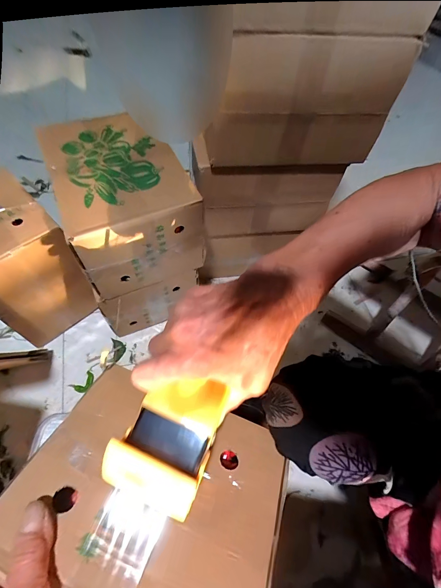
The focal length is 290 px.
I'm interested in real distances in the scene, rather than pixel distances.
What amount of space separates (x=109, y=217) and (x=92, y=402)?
10.88 inches

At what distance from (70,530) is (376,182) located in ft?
1.328

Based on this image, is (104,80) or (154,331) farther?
(104,80)

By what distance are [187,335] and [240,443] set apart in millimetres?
154

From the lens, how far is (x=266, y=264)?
237mm

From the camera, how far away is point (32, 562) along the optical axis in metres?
0.192

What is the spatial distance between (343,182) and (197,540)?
0.677 metres

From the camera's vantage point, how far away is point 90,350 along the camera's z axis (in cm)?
72.7

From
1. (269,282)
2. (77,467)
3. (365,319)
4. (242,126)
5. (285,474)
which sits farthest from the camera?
(365,319)

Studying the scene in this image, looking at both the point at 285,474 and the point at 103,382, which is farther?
the point at 103,382

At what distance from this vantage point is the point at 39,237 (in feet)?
1.720

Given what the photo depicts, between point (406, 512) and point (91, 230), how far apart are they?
21.08 inches

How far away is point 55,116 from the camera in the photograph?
50.72 inches

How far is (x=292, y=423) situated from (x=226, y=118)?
430 mm

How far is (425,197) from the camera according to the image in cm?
26.6

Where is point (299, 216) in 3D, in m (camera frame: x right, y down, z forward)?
(0.185, -0.181, 0.687)

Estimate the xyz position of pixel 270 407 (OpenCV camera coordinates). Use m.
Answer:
(0.049, 0.112, 0.288)

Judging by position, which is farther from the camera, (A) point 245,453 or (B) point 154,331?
(B) point 154,331

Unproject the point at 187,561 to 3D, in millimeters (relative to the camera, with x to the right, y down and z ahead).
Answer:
(-24, 198, 217)

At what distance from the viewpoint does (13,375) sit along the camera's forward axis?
68.0cm

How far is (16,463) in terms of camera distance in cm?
58.9

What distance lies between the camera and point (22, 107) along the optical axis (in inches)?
48.45

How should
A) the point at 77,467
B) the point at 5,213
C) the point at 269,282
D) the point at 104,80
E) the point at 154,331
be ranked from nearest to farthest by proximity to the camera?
the point at 269,282
the point at 77,467
the point at 5,213
the point at 154,331
the point at 104,80
